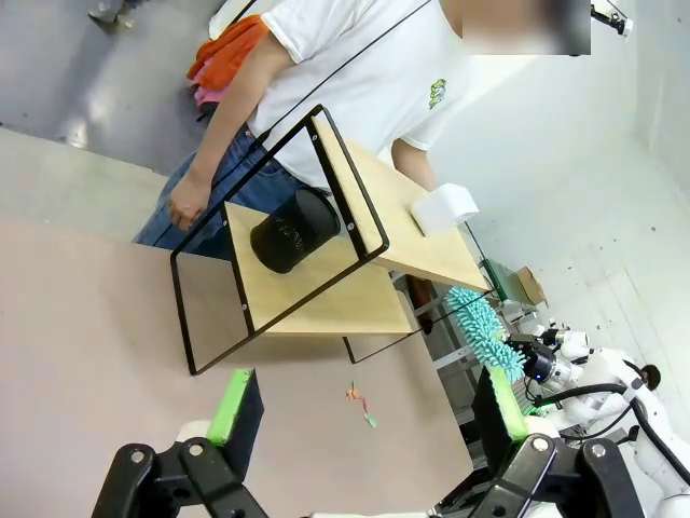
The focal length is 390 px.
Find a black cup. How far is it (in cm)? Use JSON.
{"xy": [305, 221], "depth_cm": 48.7}
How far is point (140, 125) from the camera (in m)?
1.960
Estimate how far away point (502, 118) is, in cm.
229.1
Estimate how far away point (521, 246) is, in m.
3.466
